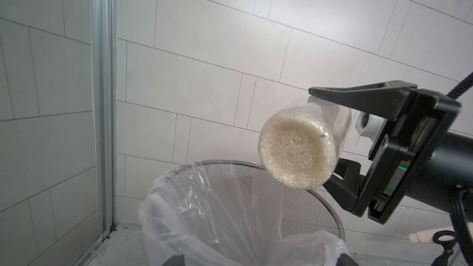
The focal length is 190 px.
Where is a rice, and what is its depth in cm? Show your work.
Position in the image: (298, 151)
Opposite edges: (258, 148), (337, 152)
Size in pixels = sqrt((337 - 258)^2 + (152 - 148)^2) = 79 px
Actual size ≈ 6.0 cm
Depth = focal length * actual size / size in pixels = 190 * 6.0 / 79 = 14.4 cm
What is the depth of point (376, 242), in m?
0.673
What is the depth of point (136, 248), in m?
0.471
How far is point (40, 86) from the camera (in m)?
0.316
